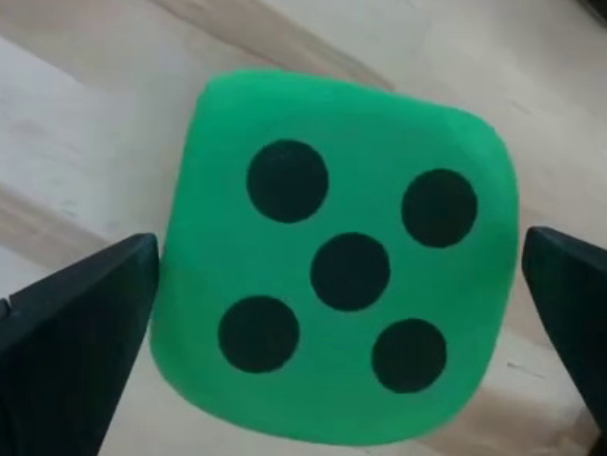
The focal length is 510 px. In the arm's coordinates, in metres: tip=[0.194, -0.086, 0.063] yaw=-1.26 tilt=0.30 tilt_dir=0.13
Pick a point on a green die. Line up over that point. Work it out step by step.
Green die: at (344, 232)
Spot straight below the gripper: (354, 259)
Error right in the image ≈ -0.002 m
Error up in the image ≈ 0.006 m
Image right, in the arm's axes = (cos(yaw), sin(yaw)) = (cos(-1.26), sin(-1.26)) = (0.306, -0.952)
Image up, in the arm's axes = (-sin(yaw), cos(yaw)) = (0.952, 0.306)
Move = error right * image right + error up * image up = -0.002 * (0.306, -0.952) + 0.006 * (0.952, 0.306) = (0.005, 0.004) m
Target = tip + move = (0.194, -0.086) + (0.005, 0.004) = (0.199, -0.082) m
Distance to move = sqrt(0.005^2 + 0.004^2) = 0.006 m
Already lined up (within 0.02 m)? 0.006 < 0.02, so yes
